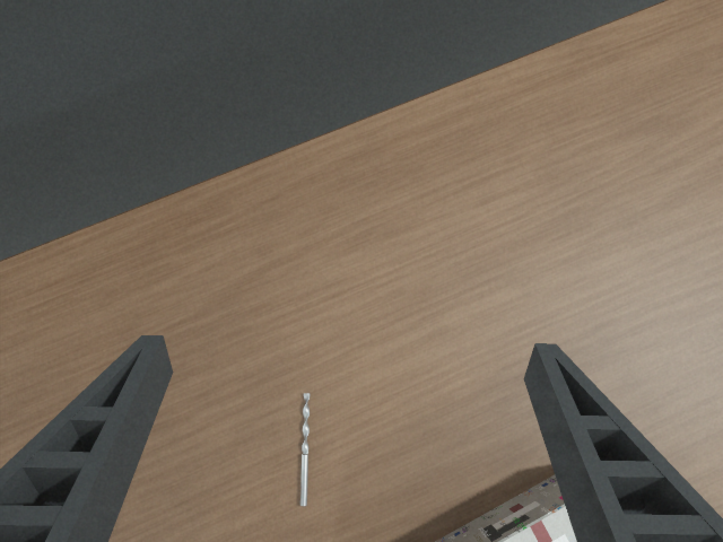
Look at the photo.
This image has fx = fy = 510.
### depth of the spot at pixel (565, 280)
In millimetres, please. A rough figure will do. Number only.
297

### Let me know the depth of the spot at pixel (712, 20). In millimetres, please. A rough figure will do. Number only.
339

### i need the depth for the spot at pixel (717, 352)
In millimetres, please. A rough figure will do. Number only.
285

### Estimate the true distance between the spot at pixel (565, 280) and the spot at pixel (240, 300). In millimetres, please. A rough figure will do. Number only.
190

